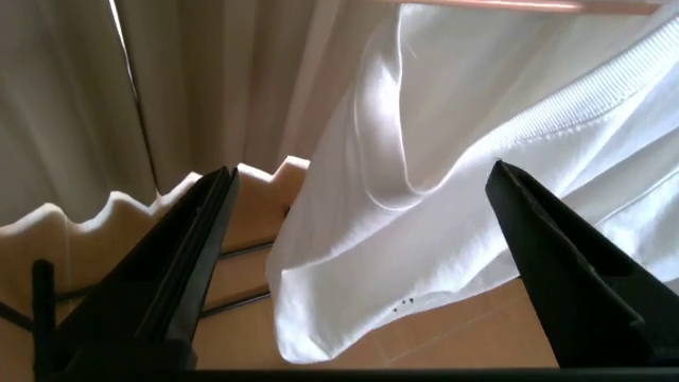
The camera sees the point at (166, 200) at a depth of 1154 millimetres.
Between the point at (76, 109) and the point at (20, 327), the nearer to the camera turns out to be the point at (76, 109).
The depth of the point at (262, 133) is 1046 millimetres.
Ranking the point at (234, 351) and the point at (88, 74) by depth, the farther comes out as the point at (234, 351).
